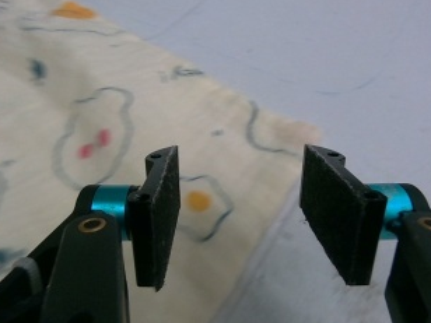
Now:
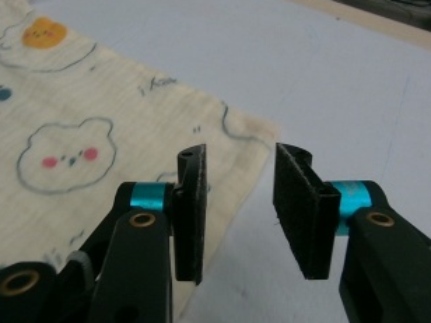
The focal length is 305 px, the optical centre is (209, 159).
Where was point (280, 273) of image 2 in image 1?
hidden
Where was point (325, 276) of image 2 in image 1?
on the gripper
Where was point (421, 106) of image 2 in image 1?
out of view
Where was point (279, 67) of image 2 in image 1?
[385, 9]
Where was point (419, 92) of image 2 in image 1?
out of view
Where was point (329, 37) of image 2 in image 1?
out of view
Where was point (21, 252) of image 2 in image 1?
hidden
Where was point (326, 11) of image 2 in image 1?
out of view
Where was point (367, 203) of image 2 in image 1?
on the gripper
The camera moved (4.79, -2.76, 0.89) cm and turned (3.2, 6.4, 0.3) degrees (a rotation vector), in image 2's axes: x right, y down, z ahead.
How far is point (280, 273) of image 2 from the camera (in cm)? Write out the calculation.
Match in image 1: hidden, so can't triangulate
Estimated depth ≈ 13.8 cm
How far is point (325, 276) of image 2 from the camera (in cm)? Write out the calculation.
Match in image 1: it moves with the camera, so can't triangulate
Estimated depth ≈ 8.1 cm
